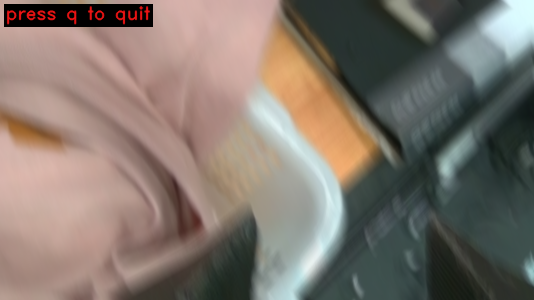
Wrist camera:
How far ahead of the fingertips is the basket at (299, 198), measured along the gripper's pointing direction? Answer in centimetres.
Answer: 8.9 centimetres.
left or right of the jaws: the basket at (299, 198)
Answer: Left.
